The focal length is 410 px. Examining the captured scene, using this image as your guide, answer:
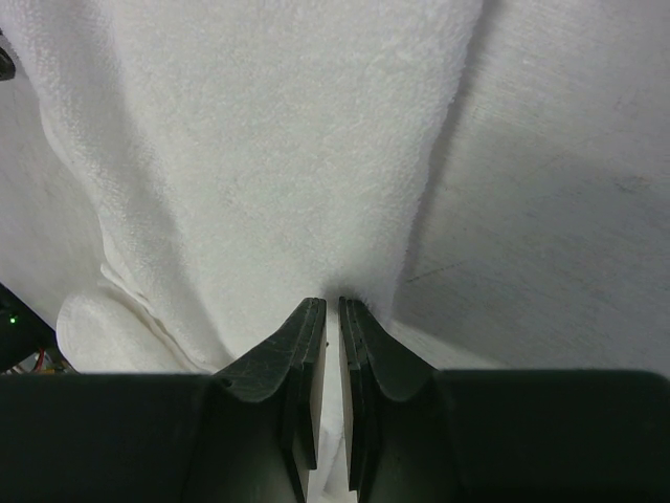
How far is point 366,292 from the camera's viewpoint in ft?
0.461

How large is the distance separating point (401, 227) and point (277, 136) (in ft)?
0.154

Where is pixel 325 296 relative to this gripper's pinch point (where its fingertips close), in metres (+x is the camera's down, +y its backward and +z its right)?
(-0.002, -0.003, 0.000)

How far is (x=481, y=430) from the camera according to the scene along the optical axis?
3.0 cm

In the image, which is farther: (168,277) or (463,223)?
(168,277)

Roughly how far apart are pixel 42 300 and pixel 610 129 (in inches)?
20.10

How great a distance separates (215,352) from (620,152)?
19.7 centimetres

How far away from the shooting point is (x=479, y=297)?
12.1 cm

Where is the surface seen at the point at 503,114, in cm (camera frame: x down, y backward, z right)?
(-3.0, -9.2, 3.8)

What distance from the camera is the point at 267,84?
11.8cm

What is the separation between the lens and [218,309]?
0.202 m

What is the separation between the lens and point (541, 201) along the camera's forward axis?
0.097 metres

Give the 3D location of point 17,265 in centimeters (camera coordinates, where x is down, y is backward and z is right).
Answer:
(1.6, -41.3, -32.0)

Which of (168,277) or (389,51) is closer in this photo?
(389,51)

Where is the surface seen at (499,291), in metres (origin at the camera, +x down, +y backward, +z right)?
(0.012, -0.117, 0.047)

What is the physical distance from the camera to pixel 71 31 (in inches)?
5.65

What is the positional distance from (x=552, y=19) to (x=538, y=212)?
41mm

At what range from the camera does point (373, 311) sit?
0.144m

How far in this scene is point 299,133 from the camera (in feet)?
0.398

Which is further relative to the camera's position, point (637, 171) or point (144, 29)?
point (144, 29)

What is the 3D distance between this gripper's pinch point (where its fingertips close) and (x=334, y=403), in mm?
65

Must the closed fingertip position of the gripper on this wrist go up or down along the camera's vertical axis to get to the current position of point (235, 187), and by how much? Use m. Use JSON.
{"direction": "up", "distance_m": 0.042}

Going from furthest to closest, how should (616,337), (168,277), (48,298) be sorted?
(48,298)
(168,277)
(616,337)

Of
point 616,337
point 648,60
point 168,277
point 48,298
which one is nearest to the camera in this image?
point 648,60

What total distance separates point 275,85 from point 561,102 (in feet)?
0.241

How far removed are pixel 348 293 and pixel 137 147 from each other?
0.103 m

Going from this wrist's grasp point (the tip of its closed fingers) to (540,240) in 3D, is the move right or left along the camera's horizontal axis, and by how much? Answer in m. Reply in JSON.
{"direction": "right", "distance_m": 0.055}
